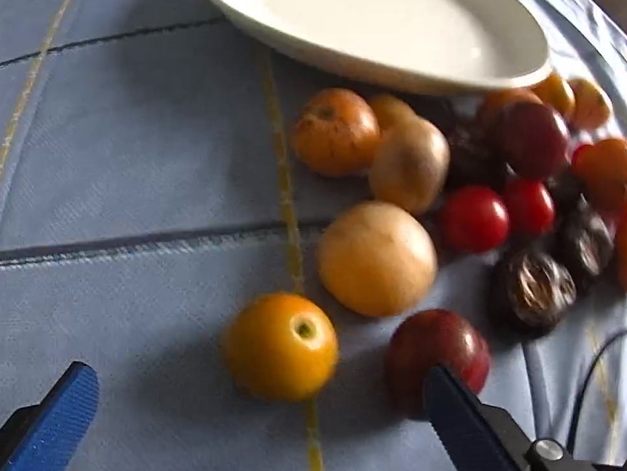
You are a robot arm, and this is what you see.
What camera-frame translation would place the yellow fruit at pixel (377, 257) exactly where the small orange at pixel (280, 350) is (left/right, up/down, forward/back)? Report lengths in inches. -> Left: 1.4 inches; down: 1.1 inches; back: 0.7 inches.
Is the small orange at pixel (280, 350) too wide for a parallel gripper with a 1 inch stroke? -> Yes.
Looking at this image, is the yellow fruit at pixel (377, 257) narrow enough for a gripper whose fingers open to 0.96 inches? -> No.
